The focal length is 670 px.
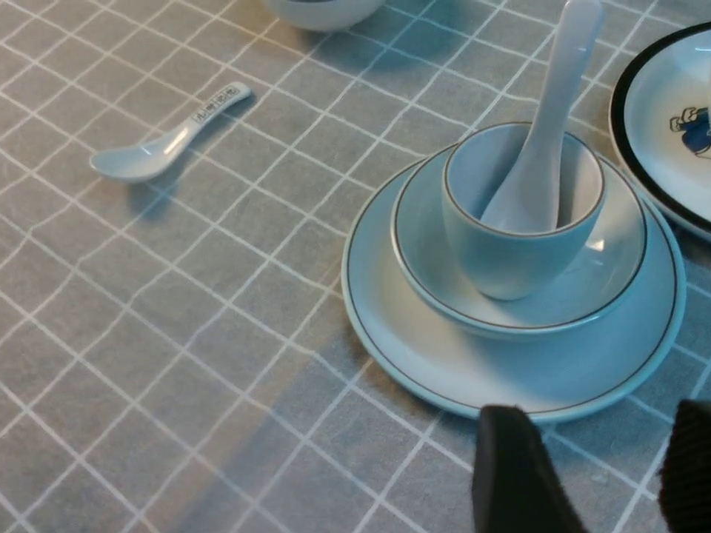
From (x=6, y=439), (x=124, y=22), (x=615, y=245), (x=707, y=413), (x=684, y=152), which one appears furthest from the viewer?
(x=124, y=22)

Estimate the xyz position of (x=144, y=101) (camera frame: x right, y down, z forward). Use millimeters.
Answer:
(-159, -125, 509)

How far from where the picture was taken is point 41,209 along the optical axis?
1.510 feet

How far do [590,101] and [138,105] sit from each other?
1.064 feet

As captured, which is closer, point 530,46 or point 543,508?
point 543,508

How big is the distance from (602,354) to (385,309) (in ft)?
0.383

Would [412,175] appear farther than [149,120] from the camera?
No

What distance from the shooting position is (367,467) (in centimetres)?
34.1

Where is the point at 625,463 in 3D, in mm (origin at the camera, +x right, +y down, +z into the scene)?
(132, 96, 329)

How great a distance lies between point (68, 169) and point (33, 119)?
0.067 meters

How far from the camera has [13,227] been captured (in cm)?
45.5

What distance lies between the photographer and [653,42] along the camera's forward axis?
48.1 cm

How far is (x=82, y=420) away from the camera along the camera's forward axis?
372 millimetres

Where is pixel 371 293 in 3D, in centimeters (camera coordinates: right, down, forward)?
(0.9, 1.5, 38.1)

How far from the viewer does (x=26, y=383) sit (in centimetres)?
38.9

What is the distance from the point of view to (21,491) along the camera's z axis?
35.3cm

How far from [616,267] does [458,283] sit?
0.260 ft

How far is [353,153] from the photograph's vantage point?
1.501 ft

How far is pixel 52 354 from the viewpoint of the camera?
1.303 ft

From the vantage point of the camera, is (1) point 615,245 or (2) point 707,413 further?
(1) point 615,245

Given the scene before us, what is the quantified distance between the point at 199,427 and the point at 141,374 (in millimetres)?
51

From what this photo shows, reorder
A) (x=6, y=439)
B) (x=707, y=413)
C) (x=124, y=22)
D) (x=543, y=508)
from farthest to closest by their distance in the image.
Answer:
(x=124, y=22)
(x=6, y=439)
(x=707, y=413)
(x=543, y=508)

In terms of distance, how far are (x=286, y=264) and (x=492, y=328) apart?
14.7 centimetres
